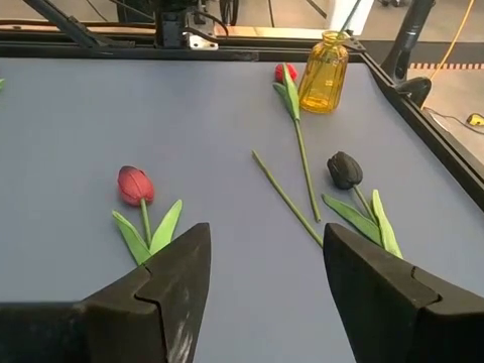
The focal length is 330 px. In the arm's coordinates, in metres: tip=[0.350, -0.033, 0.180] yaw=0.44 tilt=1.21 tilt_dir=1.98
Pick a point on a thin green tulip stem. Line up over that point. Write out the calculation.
Thin green tulip stem: at (255, 155)
Where the gripper would land: below the image
Offset right in the image ≈ 0.024 m
Offset up in the image ≈ 0.275 m
Image right, in the arm's axes = (cos(yaw), sin(yaw)) = (cos(0.44), sin(0.44)) = (0.905, 0.426)
Image up, in the arm's axes = (-sin(yaw), cos(yaw)) = (-0.426, 0.905)
Move = offset right * image right + offset up * image up = 0.024 * (0.905, 0.426) + 0.275 * (-0.426, 0.905) = (-0.095, 0.259) m
New position = tip + move = (0.350, -0.033) + (-0.095, 0.259) = (0.255, 0.226) m
Distance to move = sqrt((-0.095)^2 + 0.259^2) = 0.276 m
Lined up before the move (within 0.02 m)? 0.276 >= 0.02, so no
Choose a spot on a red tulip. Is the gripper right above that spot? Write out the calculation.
Red tulip: at (134, 183)
Where the gripper would land: below the image
Offset right in the image ≈ -0.108 m
Offset up in the image ≈ 0.187 m
Image right, in the arm's axes = (cos(yaw), sin(yaw)) = (cos(0.44), sin(0.44)) = (0.905, 0.426)
Image up, in the arm's axes = (-sin(yaw), cos(yaw)) = (-0.426, 0.905)
Move = offset right * image right + offset up * image up = -0.108 * (0.905, 0.426) + 0.187 * (-0.426, 0.905) = (-0.177, 0.123) m
New position = tip + move = (0.350, -0.033) + (-0.177, 0.123) = (0.173, 0.090) m
Distance to move = sqrt((-0.177)^2 + 0.123^2) = 0.216 m
Lined up (within 0.02 m)? 0.216 >= 0.02, so no
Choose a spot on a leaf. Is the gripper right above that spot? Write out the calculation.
Leaf: at (353, 217)
Where the gripper would land: below the image
Offset right in the image ≈ 0.129 m
Offset up in the image ≈ 0.176 m
Image right, in the arm's axes = (cos(yaw), sin(yaw)) = (cos(0.44), sin(0.44)) = (0.905, 0.426)
Image up, in the arm's axes = (-sin(yaw), cos(yaw)) = (-0.426, 0.905)
Move = offset right * image right + offset up * image up = 0.129 * (0.905, 0.426) + 0.176 * (-0.426, 0.905) = (0.042, 0.214) m
New position = tip + move = (0.350, -0.033) + (0.042, 0.214) = (0.392, 0.181) m
Distance to move = sqrt(0.042^2 + 0.214^2) = 0.218 m
Lined up (within 0.02 m)? 0.218 >= 0.02, so no
